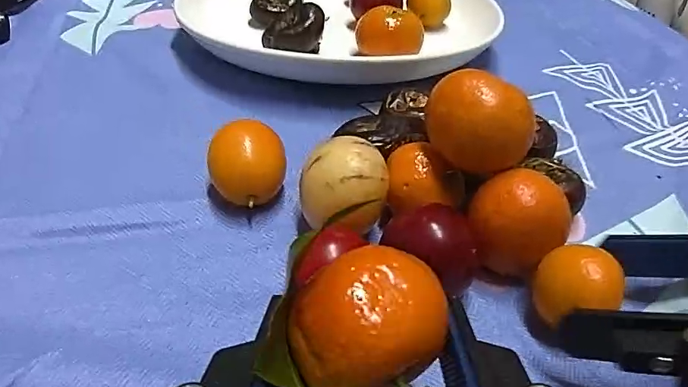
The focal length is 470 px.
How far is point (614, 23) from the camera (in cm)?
45.5
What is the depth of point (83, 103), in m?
0.262
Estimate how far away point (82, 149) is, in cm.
22.9
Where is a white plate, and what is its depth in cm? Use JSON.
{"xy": [212, 4], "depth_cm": 34.6}
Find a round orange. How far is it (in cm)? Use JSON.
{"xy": [368, 323], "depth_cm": 9.3}
